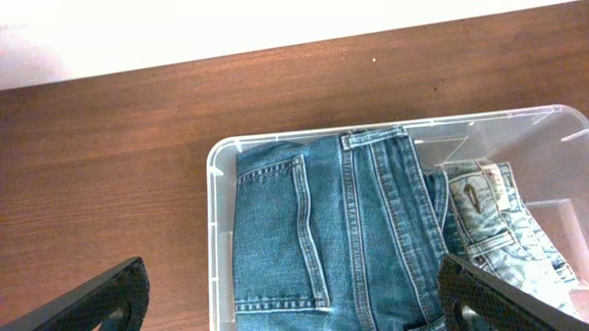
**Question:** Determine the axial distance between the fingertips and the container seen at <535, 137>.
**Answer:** The along-axis distance from the fingertips to the container seen at <535, 137> works out to 254 millimetres.

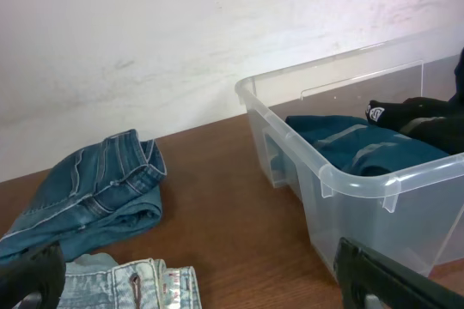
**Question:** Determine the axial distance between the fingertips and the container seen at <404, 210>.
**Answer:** The along-axis distance from the fingertips to the container seen at <404, 210> works out to 78 millimetres.

